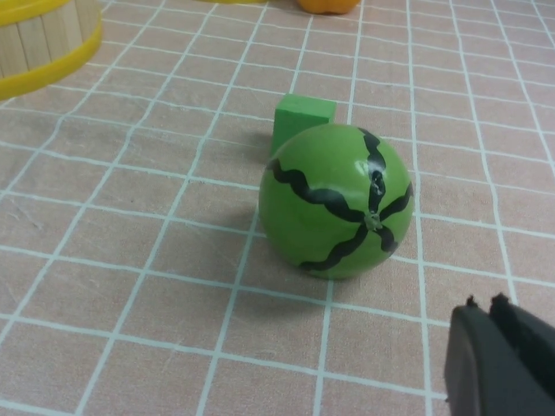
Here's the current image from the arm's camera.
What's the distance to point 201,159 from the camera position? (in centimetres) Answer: ~35.1 centimetres
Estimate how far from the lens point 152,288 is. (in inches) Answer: ~10.6 inches
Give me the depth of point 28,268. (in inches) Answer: ~10.7 inches
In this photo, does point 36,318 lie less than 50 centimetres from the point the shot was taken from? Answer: Yep
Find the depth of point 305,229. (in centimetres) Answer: ~24.0 centimetres
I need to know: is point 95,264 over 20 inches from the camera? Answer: Nope
